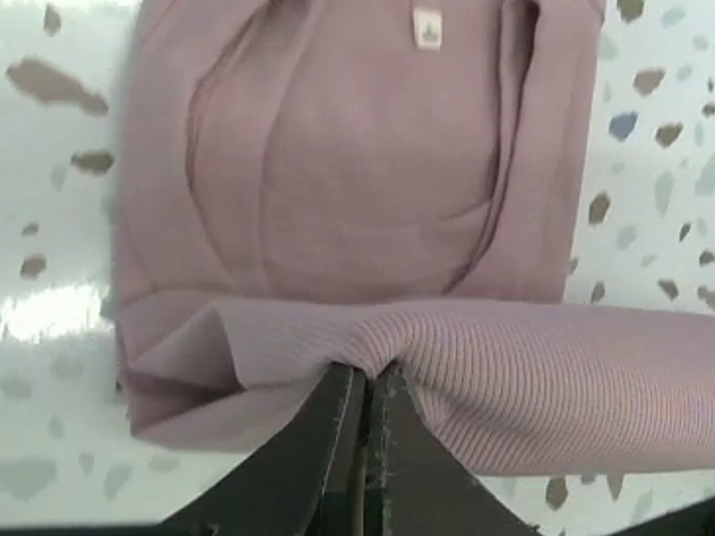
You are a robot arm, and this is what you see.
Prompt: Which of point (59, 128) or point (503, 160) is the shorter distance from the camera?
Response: Point (59, 128)

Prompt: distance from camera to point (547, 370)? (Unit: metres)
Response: 0.162 metres

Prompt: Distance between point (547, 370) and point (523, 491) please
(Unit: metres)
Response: 0.236 metres

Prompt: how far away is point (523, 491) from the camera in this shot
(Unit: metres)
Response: 0.376 metres

